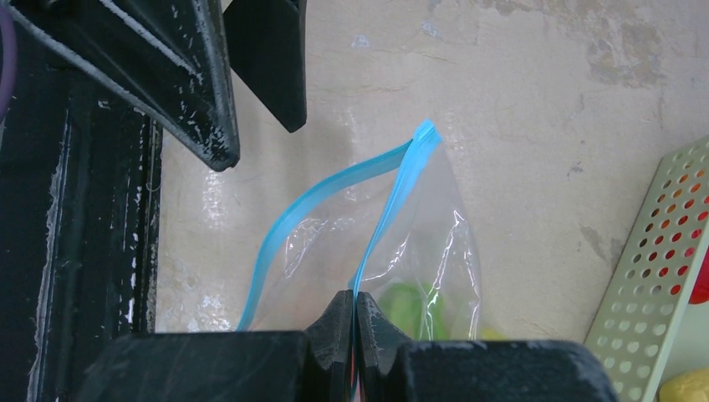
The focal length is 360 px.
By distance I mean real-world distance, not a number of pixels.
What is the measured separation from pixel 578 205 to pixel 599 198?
0.022 metres

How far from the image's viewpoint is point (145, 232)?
0.294m

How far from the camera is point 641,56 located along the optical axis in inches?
14.23

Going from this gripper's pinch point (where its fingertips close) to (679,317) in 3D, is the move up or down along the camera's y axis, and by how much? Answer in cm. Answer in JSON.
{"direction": "down", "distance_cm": 3.5}

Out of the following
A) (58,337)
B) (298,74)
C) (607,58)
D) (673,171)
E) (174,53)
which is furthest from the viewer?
(607,58)

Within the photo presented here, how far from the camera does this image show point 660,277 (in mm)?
258

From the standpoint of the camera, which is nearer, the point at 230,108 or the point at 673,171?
the point at 230,108

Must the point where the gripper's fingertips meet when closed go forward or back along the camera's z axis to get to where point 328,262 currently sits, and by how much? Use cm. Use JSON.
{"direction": "forward", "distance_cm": 15.3}

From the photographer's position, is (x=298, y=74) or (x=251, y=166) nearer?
(x=298, y=74)

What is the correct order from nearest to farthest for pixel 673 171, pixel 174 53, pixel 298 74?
pixel 174 53 < pixel 298 74 < pixel 673 171

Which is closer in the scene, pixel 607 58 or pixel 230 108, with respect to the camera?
pixel 230 108

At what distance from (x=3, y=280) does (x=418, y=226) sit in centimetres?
32.5

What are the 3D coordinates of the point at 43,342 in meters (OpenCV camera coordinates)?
(-0.236, 0.101, 0.267)

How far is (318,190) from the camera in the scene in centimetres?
30.9

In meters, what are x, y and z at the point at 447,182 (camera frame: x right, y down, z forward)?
(0.076, -0.020, 0.320)

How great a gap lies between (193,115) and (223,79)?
18 millimetres

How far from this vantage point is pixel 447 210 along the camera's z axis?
1.033 ft

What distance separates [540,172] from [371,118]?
16.1 cm

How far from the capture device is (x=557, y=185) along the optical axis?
0.326 meters

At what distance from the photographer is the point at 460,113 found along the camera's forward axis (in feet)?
1.100

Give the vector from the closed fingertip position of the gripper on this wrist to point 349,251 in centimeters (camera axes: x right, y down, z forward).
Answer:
(-0.8, 0.2, 15.6)

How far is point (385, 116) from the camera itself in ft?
1.082

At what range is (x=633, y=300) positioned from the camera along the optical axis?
0.271 m

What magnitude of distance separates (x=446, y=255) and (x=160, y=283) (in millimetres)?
234

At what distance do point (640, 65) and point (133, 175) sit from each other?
0.488 m

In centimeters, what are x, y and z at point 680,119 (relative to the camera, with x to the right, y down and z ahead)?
(31.1, -8.4, 34.9)

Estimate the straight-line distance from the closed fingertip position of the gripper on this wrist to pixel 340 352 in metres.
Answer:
0.066
